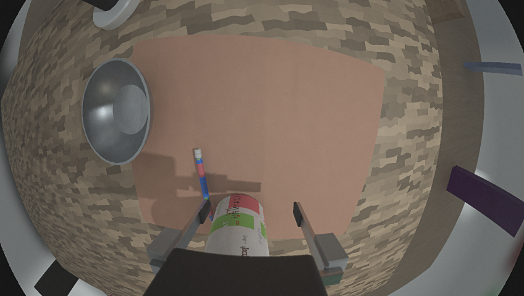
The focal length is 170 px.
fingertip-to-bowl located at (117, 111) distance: 8.5 inches.
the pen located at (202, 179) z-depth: 8.0 inches.
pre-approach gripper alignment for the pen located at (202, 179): Left by 2.4 inches / up by 0.7 inches.
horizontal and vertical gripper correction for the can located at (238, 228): Left by 0.5 inches / down by 0.6 inches.
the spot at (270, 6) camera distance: 6.4 inches.
